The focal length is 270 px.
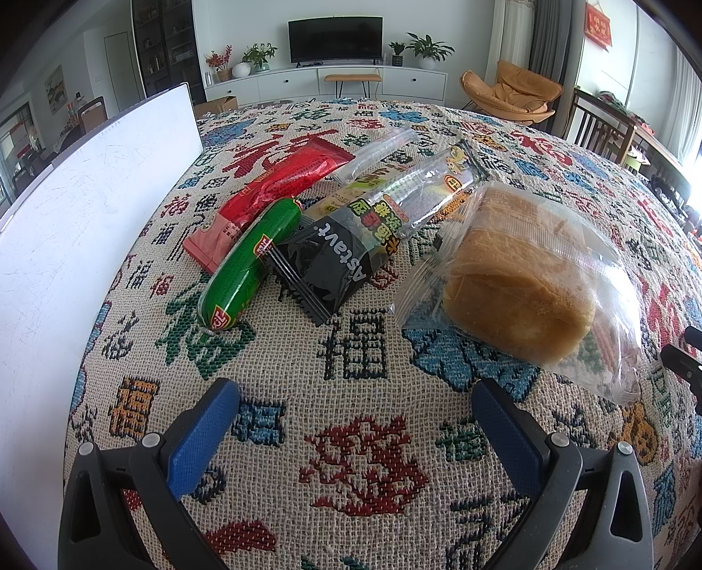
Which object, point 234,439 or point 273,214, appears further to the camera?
point 273,214

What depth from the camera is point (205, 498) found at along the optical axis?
2.95 inches

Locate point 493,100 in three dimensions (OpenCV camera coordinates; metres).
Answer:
(0.895, -1.196, 1.289)

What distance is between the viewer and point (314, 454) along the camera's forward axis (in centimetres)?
9.2

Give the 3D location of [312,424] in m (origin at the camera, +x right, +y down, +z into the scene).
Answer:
(-0.016, 0.056, 0.100)

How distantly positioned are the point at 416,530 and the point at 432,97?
9.296ft

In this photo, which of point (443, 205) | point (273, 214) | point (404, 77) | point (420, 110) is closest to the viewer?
point (273, 214)

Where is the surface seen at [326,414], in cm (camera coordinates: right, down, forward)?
(-1.0, 5.2, 10.2)

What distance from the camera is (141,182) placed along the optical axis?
0.178 metres

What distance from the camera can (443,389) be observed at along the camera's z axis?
0.354 ft

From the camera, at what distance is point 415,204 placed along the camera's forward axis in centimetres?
16.5

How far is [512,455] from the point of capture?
6.3 centimetres

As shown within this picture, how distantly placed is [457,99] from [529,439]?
287.2 cm

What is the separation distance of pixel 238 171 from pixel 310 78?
2.523 m

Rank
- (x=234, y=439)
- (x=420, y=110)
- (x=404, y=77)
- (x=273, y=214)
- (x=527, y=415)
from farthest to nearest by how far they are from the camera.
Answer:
(x=404, y=77), (x=420, y=110), (x=273, y=214), (x=234, y=439), (x=527, y=415)

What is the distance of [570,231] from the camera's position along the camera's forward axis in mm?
101

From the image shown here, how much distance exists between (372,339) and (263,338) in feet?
0.170

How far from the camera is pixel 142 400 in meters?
0.101

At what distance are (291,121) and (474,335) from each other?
373 mm

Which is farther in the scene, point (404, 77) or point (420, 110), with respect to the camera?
point (404, 77)

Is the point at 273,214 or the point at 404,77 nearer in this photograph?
the point at 273,214

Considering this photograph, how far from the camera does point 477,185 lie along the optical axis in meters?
0.217

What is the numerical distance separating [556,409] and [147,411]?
201 millimetres
